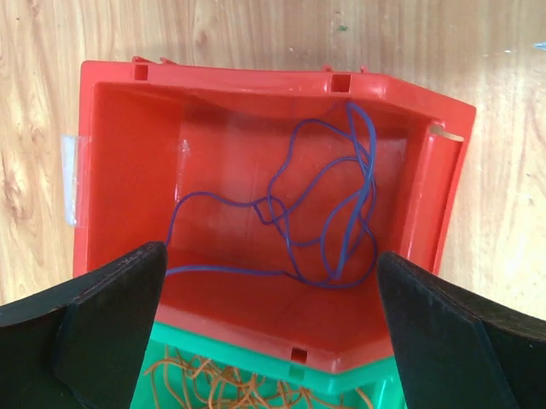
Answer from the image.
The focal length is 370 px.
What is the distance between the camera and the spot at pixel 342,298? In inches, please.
Approx. 8.2 inches.
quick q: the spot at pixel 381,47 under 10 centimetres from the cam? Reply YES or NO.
NO.
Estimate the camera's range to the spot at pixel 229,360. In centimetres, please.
Approx. 16.8 centimetres.
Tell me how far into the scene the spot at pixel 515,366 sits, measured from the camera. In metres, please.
Approx. 0.064 metres.
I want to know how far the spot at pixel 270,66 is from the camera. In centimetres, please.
Approx. 22.4 centimetres.
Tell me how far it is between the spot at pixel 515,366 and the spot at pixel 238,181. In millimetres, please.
Approx. 191 millimetres.
